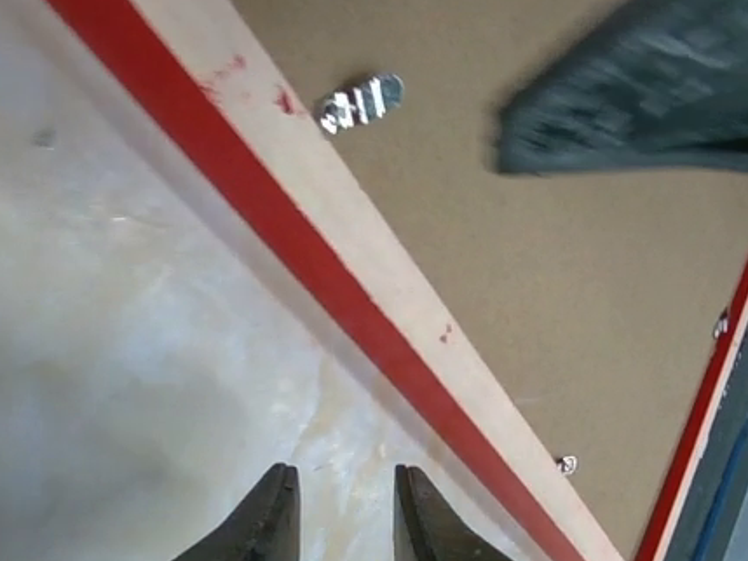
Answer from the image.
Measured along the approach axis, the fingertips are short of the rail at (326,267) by 5 centimetres.
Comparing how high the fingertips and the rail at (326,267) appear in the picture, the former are lower.
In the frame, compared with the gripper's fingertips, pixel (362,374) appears higher.
